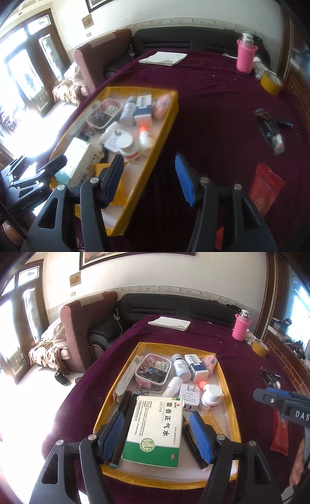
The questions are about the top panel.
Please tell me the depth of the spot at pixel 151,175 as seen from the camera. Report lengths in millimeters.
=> 195 mm
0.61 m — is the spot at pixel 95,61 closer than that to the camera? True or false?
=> false
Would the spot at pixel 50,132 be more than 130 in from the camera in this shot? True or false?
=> false
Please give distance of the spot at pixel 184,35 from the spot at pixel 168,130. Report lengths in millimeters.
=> 1412 mm
